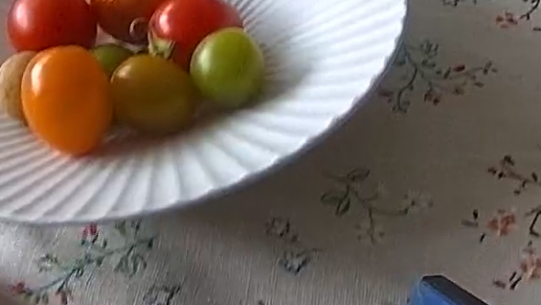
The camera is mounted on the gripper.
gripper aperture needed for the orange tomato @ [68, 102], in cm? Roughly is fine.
I'd say 3 centimetres.
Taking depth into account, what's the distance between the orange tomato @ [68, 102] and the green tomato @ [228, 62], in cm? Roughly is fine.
6 centimetres
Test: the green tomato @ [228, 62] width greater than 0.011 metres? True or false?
True.
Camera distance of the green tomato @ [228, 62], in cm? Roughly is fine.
Somewhere near 24 centimetres.
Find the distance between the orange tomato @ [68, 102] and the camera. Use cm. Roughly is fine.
Somewhere near 24 centimetres.
